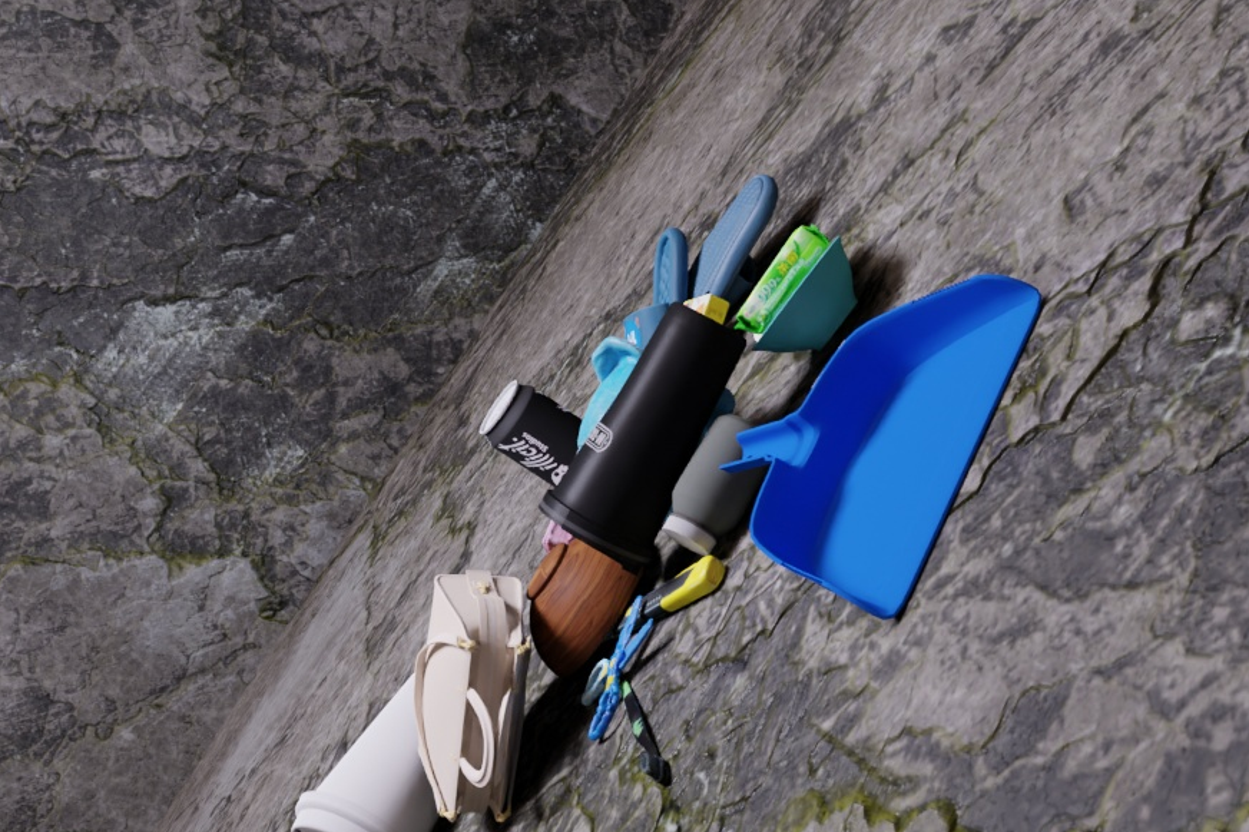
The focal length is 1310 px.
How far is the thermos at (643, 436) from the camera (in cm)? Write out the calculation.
Opposite edges: (712, 321), (588, 546)
Actual size across the view ≈ 21.6 cm
Size in pixels = √((712 - 588)² + (546 - 321)²) = 257 px
Distance from the camera = focal length × actual size / size in pixels = 1310 × 21.6 / 257 = 110.1 cm
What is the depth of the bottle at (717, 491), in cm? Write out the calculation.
Opposite edges: (749, 423), (678, 544)
Actual size across the view ≈ 11.4 cm
Size in pixels = √((749 - 678)² + (544 - 423)²) = 140 px
Distance from the camera = focal length × actual size / size in pixels = 1310 × 11.4 / 140 = 106.7 cm
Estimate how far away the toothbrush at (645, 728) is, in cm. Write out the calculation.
Opposite edges: (620, 681), (668, 785)
Actual size across the view ≈ 8.6 cm
Size in pixels = √((668 - 620)² + (785 - 681)²) = 115 px
Distance from the camera = focal length × actual size / size in pixels = 1310 × 8.6 / 115 = 98.0 cm
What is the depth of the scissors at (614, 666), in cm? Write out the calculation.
Opposite edges: (645, 599), (586, 732)
Actual size across the view ≈ 11.9 cm
Size in pixels = √((645 - 586)² + (732 - 599)²) = 145 px
Distance from the camera = focal length × actual size / size in pixels = 1310 × 11.9 / 145 = 107.5 cm
